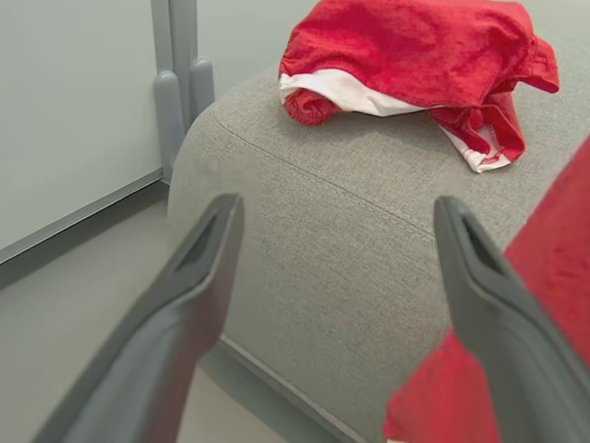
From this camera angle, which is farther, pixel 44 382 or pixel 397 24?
pixel 44 382

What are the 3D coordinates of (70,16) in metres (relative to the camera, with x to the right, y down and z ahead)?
(-0.253, -0.233, 0.535)

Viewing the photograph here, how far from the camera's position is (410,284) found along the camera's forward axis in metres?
0.33

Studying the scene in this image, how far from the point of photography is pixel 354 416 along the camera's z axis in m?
0.41

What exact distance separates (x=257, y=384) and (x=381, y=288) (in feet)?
1.01

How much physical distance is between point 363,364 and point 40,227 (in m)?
0.48

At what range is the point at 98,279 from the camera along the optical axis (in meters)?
0.69

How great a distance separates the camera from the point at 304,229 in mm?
365

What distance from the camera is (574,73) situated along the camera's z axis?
46.6 centimetres

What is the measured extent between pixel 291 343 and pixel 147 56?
44.8cm

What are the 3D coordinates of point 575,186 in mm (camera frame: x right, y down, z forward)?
(90, -11, 147)

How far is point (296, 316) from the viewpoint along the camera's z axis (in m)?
0.40

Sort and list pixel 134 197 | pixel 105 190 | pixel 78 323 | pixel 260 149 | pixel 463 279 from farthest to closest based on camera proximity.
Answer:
pixel 134 197
pixel 105 190
pixel 78 323
pixel 260 149
pixel 463 279

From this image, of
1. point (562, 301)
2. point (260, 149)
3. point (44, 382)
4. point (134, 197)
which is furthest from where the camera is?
point (134, 197)

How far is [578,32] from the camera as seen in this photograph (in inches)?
22.96

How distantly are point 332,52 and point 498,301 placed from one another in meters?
0.30

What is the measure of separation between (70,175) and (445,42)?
1.694 ft

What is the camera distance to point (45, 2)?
50.5cm

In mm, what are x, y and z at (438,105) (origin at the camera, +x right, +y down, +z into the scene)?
(103, -83, 330)

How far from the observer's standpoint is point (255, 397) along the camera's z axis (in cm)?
57.4

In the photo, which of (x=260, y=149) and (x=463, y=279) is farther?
(x=260, y=149)

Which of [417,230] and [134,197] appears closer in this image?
[417,230]

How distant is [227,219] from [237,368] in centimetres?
54.3
